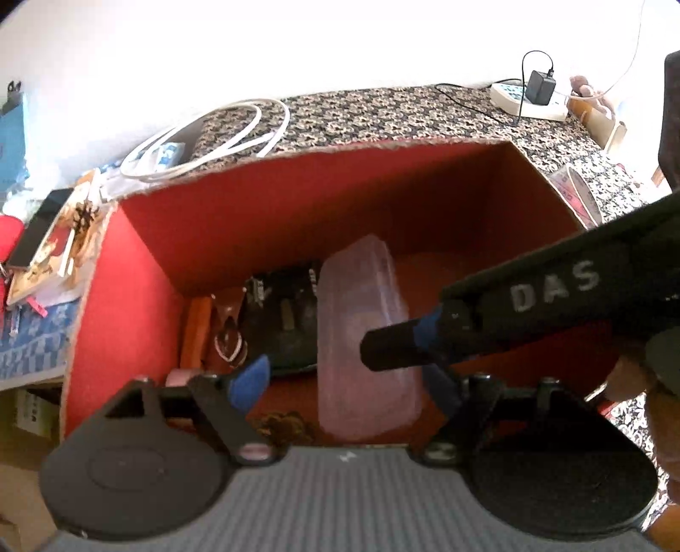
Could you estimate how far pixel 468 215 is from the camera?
0.839ft

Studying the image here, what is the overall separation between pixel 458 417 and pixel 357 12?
0.60 m

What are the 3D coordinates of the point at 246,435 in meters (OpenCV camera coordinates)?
(-0.024, 0.036, 0.064)

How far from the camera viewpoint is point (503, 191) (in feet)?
0.72

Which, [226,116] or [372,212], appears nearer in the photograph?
[372,212]

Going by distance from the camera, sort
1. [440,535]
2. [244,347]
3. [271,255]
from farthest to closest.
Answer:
[271,255], [244,347], [440,535]

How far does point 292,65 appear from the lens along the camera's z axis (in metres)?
0.47

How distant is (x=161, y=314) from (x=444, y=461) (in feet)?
0.74

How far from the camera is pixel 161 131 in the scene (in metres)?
0.48

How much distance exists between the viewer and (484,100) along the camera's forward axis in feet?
1.69

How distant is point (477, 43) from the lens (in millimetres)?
471

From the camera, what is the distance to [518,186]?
20.1 centimetres

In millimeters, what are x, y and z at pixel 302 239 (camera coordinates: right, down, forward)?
(-36, -33, 240)

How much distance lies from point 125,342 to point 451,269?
0.27 metres

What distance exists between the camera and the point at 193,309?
249 mm

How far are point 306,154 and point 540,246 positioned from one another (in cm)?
17.0

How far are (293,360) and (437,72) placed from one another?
618 millimetres

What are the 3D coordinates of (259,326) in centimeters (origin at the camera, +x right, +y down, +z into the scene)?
(-6.8, 3.3, 22.9)

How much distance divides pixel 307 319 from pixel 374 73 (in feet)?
1.71

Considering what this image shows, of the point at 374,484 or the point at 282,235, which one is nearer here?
the point at 374,484

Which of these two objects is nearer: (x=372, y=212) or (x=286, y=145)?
(x=372, y=212)

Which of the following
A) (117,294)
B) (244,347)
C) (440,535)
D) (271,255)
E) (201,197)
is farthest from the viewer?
(271,255)

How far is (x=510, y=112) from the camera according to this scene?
0.48 m
